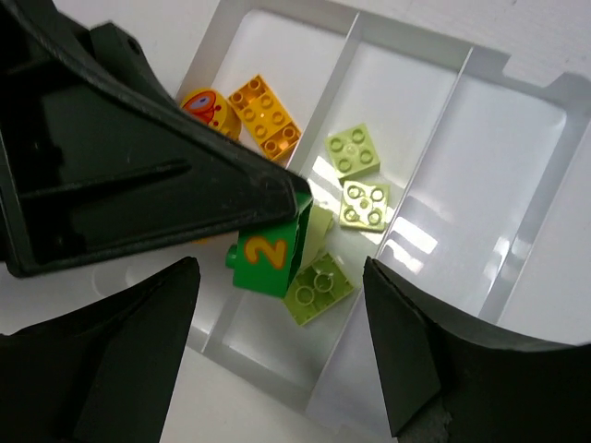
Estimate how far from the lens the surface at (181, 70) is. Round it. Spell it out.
Thirty-one centimetres.
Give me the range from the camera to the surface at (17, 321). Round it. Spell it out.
Thirty-two centimetres.
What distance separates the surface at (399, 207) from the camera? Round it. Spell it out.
Twenty-four centimetres.
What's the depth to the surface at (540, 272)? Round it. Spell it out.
Twenty-four centimetres.
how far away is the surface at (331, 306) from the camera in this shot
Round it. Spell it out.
Twenty-six centimetres.
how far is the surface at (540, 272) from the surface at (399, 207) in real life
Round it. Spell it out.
Ten centimetres.
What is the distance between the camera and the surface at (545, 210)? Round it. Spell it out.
Twenty-two centimetres.
